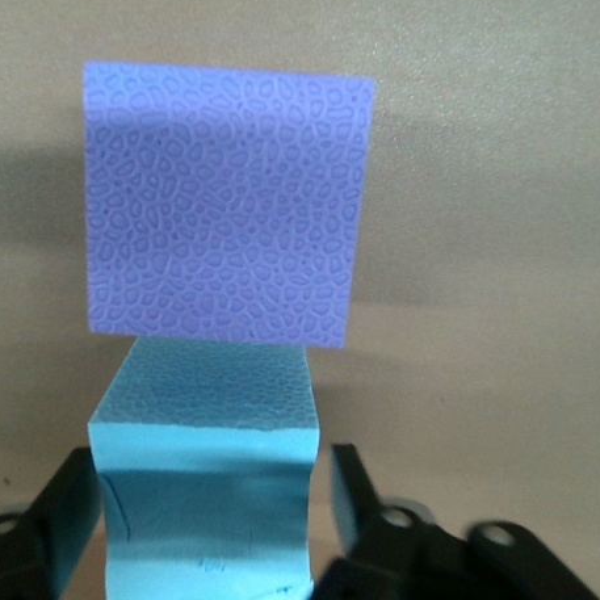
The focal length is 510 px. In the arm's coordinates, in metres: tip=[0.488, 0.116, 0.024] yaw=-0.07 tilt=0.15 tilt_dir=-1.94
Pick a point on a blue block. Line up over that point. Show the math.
Blue block: pixel (208, 475)
Where the gripper would land: (216, 471)
Offset right in the picture ≈ 0.003 m
Offset up in the picture ≈ 0.026 m
Picture right, in the arm's axes = (cos(yaw), sin(yaw)) = (cos(-0.07), sin(-0.07)) = (0.998, -0.070)
Picture up, in the arm's axes = (-sin(yaw), cos(yaw)) = (0.070, 0.998)
Move = offset right * picture right + offset up * picture up = 0.003 * (0.998, -0.070) + 0.026 * (0.070, 0.998) = (0.005, 0.026) m
New position = tip + move = (0.488, 0.116) + (0.005, 0.026) = (0.493, 0.142) m
Length of the move = sqrt(0.005^2 + 0.026^2) = 0.026 m
Already lined up (within 0.02 m)? 0.026 >= 0.02, so no
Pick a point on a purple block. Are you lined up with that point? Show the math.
Purple block: pixel (225, 204)
Where the gripper would land: (216, 471)
Offset right in the picture ≈ 0.009 m
Offset up in the picture ≈ 0.090 m
Picture right, in the arm's axes = (cos(yaw), sin(yaw)) = (cos(-0.07), sin(-0.07)) = (0.998, -0.070)
Picture up, in the arm's axes = (-sin(yaw), cos(yaw)) = (0.070, 0.998)
Move = offset right * picture right + offset up * picture up = 0.009 * (0.998, -0.070) + 0.090 * (0.070, 0.998) = (0.015, 0.089) m
New position = tip + move = (0.488, 0.116) + (0.015, 0.089) = (0.503, 0.205) m
Length of the move = sqrt(0.015^2 + 0.089^2) = 0.090 m
Lined up (within 0.02 m)? 0.090 >= 0.02, so no
